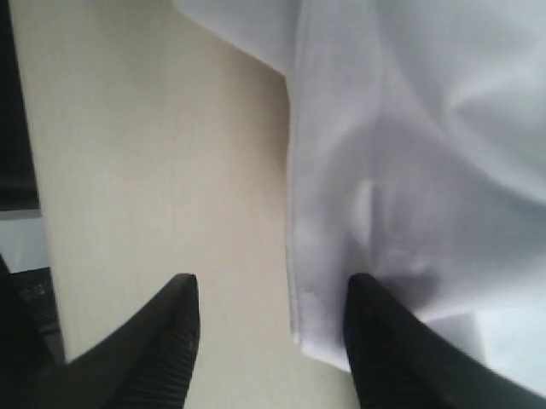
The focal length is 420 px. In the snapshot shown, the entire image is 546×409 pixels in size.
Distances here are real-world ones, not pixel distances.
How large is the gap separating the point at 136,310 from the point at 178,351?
7.4cm

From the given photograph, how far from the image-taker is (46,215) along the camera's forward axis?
158 millimetres

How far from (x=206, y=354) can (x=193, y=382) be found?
0.038 feet

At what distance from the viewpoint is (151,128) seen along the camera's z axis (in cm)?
16.0

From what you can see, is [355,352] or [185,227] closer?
[355,352]

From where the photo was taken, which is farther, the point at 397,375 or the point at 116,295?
the point at 116,295

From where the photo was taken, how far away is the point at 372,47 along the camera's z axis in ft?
0.517

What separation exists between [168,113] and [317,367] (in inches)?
4.62

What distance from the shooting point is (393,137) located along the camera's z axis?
0.524 feet

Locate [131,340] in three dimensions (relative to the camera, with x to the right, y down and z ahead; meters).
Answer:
(-0.027, 0.029, 0.081)

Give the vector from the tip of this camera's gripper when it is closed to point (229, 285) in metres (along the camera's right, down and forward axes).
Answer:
(-0.016, 0.007, 0.046)

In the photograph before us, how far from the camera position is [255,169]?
0.165 m

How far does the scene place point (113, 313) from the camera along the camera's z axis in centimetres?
16.2

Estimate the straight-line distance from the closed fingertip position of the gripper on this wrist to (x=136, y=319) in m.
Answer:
0.042

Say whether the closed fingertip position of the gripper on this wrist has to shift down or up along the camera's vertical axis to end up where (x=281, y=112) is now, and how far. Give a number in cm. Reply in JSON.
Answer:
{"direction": "up", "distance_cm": 6.2}

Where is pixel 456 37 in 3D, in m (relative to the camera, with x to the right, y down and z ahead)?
(0.069, -0.056, 0.158)

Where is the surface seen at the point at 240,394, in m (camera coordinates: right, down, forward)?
(-0.013, 0.082, 0.168)

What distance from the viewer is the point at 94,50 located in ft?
0.512

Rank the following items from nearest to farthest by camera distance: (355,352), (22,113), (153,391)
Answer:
(153,391) → (355,352) → (22,113)

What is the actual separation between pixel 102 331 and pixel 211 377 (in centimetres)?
4.5

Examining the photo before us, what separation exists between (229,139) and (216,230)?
3.6cm

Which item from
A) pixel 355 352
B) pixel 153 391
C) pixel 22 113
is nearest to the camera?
pixel 153 391

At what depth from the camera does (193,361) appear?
11.1cm

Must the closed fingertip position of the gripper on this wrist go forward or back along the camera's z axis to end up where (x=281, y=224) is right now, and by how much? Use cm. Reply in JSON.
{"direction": "forward", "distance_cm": 4.7}

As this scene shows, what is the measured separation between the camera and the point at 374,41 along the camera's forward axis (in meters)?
0.158

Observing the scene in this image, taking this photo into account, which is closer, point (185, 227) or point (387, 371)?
point (387, 371)
